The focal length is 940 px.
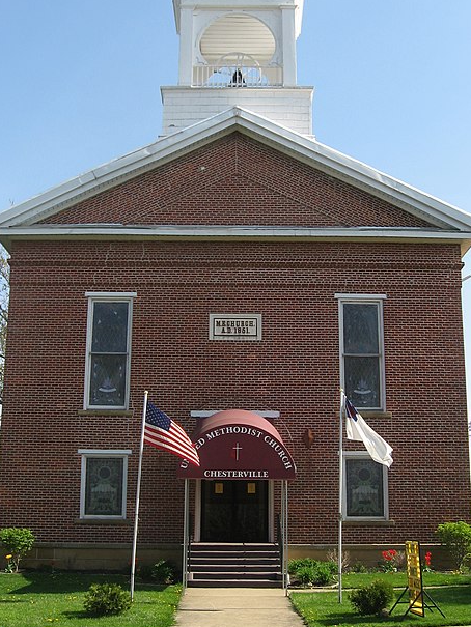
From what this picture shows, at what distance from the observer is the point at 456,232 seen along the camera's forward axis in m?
22.6

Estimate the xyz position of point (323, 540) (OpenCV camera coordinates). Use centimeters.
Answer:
(199, 514, 2133)

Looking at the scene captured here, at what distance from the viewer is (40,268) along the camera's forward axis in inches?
889

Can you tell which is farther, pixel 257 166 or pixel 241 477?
pixel 257 166

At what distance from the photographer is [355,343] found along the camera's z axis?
22.4 metres

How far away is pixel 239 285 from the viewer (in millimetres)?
22443

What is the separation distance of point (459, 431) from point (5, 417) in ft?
34.8

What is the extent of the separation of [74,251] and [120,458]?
5099 millimetres

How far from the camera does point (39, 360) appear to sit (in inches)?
872

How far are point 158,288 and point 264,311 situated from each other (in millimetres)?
2599

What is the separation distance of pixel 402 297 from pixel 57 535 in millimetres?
9754

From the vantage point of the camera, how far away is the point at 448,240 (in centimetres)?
2264

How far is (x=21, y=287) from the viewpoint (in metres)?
22.5

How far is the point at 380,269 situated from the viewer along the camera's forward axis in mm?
22624

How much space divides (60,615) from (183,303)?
8.92m

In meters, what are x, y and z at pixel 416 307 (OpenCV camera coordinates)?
(4.36, -0.15, 22.49)

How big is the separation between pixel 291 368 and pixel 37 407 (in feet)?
19.7

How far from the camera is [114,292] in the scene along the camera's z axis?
22.4 metres

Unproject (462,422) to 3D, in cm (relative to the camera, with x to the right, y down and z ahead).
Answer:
(532, 255, 2200)
